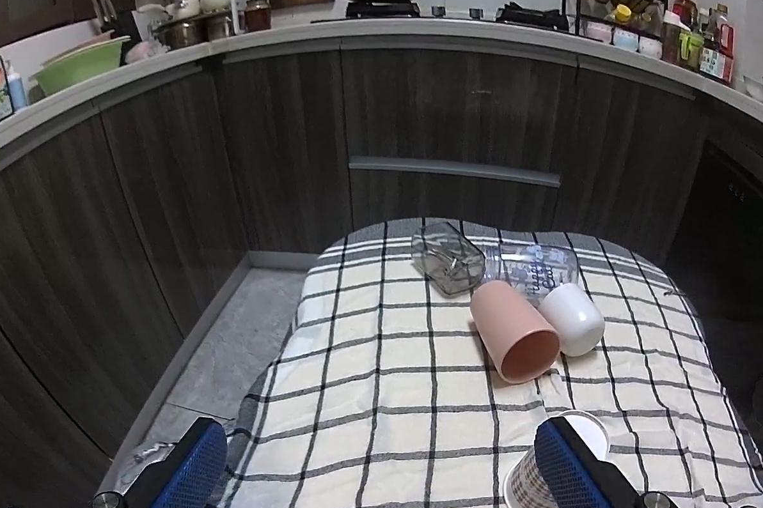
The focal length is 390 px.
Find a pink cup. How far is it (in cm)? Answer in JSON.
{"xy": [504, 331], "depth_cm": 38.0}
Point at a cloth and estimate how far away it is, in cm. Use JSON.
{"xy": [379, 447], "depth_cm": 35.1}
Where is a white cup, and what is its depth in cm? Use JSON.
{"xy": [568, 308], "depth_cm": 40.6}
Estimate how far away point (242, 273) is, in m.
1.30
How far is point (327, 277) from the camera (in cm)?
55.1
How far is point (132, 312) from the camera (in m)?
0.77
